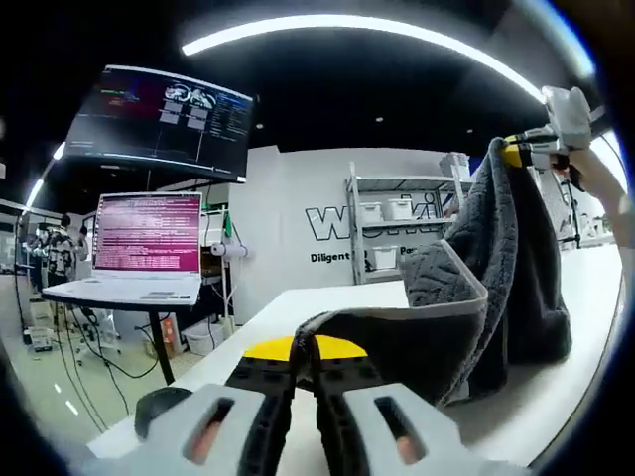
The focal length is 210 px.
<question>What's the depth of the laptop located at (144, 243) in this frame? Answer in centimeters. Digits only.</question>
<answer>41.6</answer>
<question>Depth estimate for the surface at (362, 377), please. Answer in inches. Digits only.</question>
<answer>2.6</answer>
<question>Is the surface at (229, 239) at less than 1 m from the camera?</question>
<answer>no</answer>
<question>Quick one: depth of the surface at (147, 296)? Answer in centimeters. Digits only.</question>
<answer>26.2</answer>
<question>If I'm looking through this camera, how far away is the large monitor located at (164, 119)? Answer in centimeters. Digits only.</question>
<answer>40.3</answer>
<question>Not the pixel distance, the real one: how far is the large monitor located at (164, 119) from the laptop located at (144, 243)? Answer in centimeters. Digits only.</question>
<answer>34.7</answer>
